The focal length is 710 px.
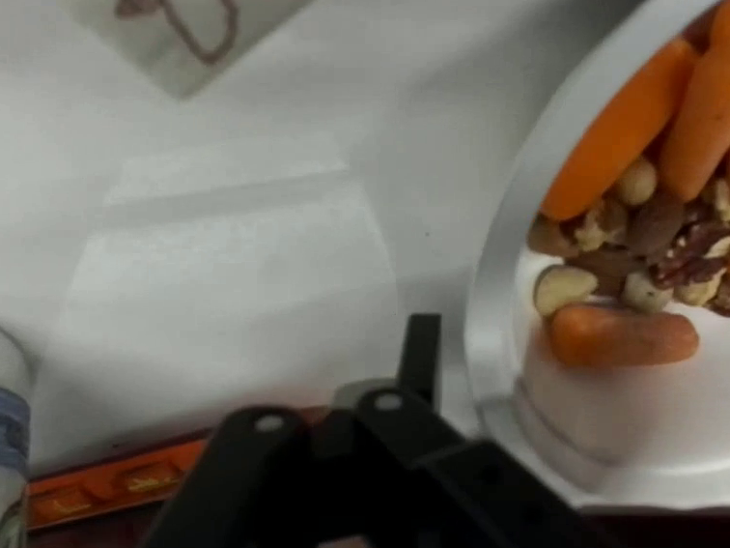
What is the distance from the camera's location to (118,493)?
0.778 ft

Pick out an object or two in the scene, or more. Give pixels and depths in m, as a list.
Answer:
- carrots [713, 118]: 0.147 m

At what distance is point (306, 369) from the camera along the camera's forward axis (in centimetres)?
22.5

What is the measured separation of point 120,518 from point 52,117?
0.151 m

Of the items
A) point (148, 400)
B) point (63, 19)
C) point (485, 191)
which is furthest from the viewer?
point (148, 400)

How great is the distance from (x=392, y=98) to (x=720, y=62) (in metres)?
0.072

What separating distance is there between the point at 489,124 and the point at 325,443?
0.092 m

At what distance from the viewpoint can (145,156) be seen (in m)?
0.164

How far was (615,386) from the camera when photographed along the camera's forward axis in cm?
20.1

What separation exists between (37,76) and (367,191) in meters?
0.074

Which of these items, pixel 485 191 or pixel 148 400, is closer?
pixel 485 191

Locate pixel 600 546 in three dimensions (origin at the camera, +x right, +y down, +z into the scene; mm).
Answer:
(26, 30, 75)

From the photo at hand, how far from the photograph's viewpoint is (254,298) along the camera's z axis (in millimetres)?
200

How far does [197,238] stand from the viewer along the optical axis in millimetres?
183

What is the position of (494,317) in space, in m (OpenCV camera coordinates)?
(0.027, 0.009, 0.142)

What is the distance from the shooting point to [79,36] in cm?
14.4

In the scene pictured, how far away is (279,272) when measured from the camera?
0.640ft
